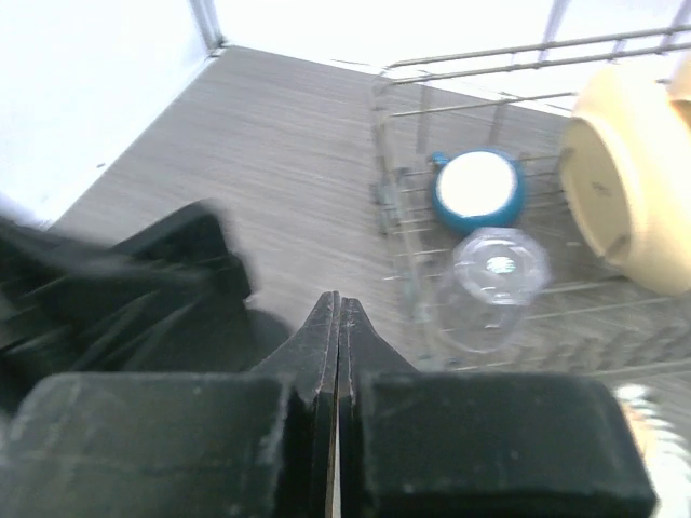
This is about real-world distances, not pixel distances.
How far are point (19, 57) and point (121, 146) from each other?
About 144 millimetres.
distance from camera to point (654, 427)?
About 250 millimetres.
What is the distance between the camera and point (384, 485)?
About 29 millimetres.
